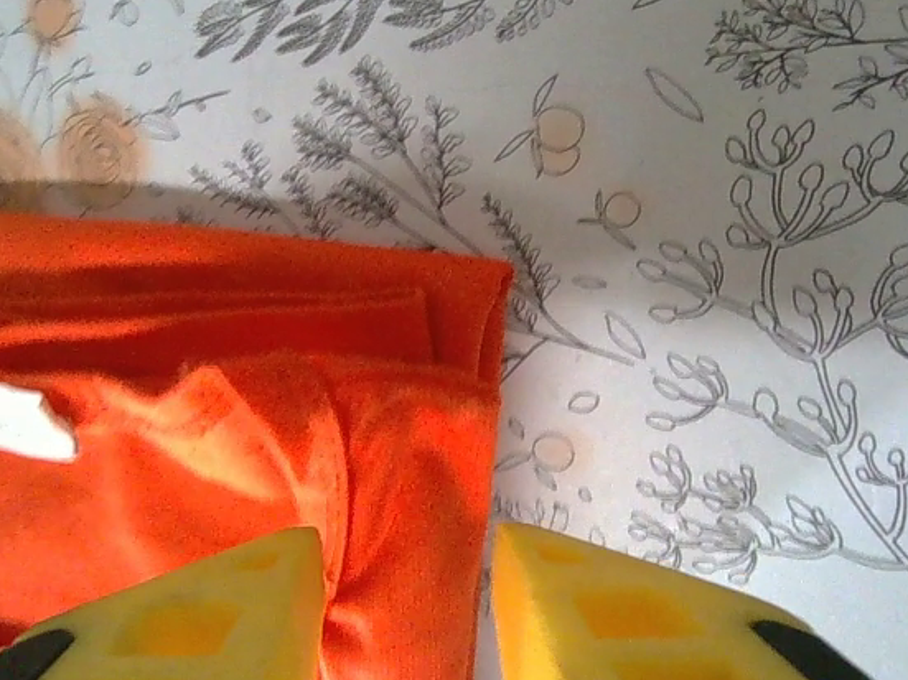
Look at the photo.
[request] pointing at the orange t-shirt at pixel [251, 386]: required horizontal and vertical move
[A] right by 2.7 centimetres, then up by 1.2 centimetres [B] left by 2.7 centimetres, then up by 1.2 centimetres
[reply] B
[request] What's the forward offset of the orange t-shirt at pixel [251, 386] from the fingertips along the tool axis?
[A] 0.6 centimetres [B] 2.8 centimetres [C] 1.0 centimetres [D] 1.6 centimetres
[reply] B
